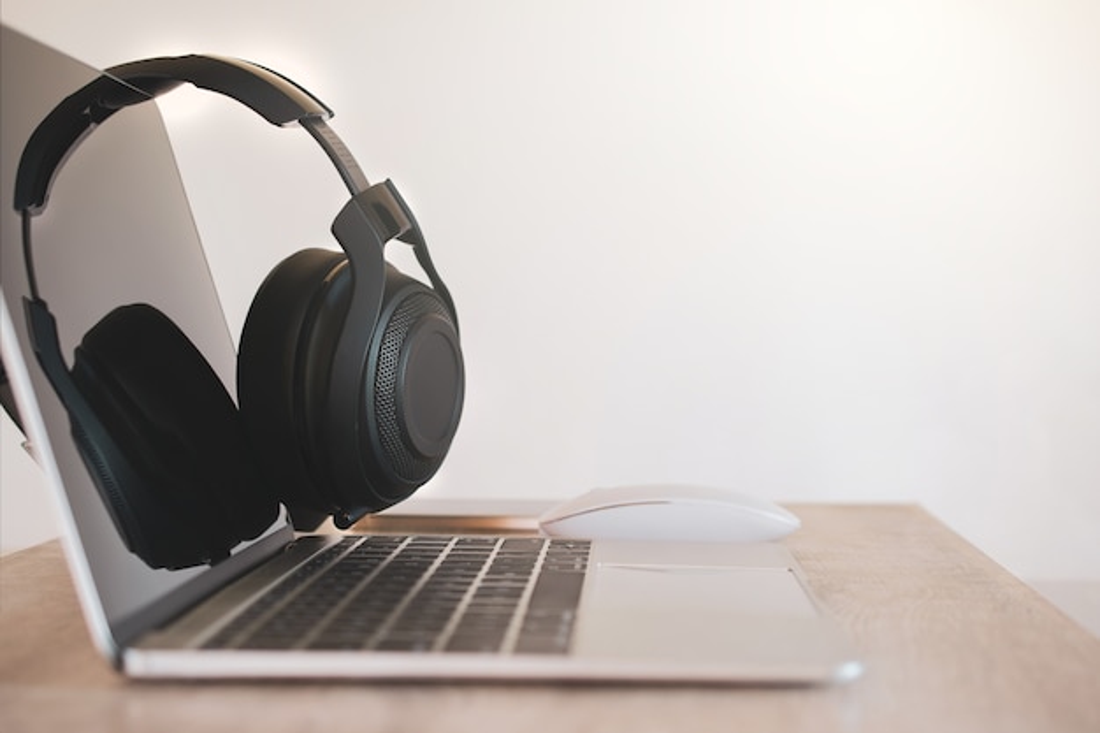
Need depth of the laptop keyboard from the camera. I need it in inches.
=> Somewhere near 19.5 in.
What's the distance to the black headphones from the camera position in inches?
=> The camera is 21.6 in from the black headphones.
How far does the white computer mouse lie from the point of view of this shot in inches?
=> That's 23.4 in.
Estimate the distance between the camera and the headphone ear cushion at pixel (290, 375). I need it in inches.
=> Roughly 21.5 in from the viewpoint.
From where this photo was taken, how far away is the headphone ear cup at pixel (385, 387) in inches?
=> I'd say 21.4 in.
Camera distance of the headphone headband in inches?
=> 22.1 in from the camera.
